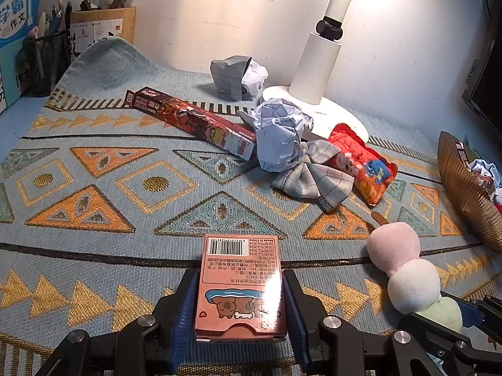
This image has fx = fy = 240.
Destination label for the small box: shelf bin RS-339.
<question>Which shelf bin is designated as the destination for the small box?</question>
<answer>The designated destination is shelf bin RS-339.</answer>
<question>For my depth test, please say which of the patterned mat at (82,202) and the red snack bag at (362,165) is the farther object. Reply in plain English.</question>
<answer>The red snack bag is further away.</answer>
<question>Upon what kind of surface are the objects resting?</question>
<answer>A table covered with a patterned cloth</answer>
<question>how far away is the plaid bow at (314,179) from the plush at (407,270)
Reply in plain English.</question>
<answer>approx 104 millimeters</answer>
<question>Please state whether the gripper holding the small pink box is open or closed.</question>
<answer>Closed around the box</answer>
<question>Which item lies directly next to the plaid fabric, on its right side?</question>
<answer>A shiny red packet</answer>
